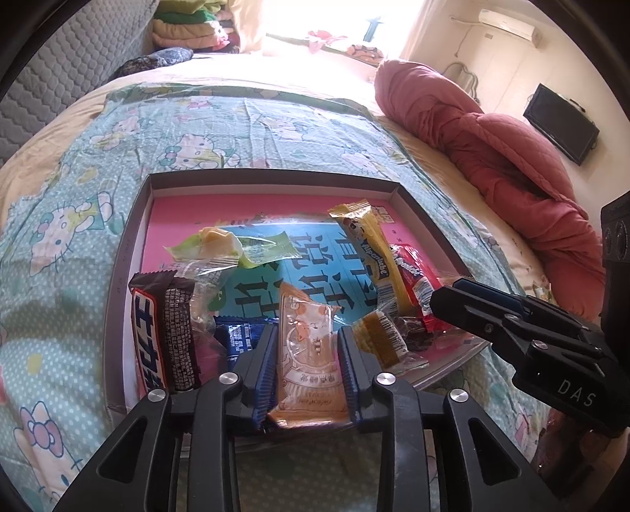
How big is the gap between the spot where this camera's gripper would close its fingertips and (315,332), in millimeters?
19

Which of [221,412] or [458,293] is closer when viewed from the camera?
[221,412]

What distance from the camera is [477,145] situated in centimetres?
53.3

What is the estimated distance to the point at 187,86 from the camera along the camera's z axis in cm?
39.0

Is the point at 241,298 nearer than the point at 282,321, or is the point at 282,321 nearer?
the point at 282,321

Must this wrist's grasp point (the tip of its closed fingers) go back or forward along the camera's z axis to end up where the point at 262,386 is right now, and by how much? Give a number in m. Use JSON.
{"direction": "back", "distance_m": 0.053}

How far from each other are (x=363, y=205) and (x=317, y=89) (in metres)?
0.70

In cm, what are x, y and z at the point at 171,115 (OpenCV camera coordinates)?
(-24.6, -27.4, 31.7)

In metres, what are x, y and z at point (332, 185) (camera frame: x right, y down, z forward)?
(0.026, -0.098, 0.270)

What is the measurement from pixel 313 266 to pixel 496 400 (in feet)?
0.75

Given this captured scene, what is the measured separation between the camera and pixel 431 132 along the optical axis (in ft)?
2.01

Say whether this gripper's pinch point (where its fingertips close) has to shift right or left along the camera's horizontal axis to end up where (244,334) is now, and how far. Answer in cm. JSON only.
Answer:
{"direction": "left", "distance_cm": 3.5}

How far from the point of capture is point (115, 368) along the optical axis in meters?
0.09

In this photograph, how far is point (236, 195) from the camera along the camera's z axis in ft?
0.76

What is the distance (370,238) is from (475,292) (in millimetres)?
91

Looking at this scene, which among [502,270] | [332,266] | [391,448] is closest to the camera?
[391,448]

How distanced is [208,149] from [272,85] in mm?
480

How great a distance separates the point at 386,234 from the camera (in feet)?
0.86

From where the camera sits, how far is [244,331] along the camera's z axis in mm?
126

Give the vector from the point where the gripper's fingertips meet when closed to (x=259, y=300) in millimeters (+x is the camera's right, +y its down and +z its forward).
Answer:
(-36, -13, 39)

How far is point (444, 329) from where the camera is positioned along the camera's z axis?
0.17 m

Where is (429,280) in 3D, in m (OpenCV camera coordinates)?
(0.097, 0.008, 0.181)

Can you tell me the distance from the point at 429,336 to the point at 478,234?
12.43 inches

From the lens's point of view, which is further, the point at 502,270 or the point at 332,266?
the point at 502,270

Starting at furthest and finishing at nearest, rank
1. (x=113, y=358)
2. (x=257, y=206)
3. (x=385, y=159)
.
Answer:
(x=385, y=159)
(x=257, y=206)
(x=113, y=358)

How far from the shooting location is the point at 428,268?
0.634 ft

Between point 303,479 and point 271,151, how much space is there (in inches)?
14.25
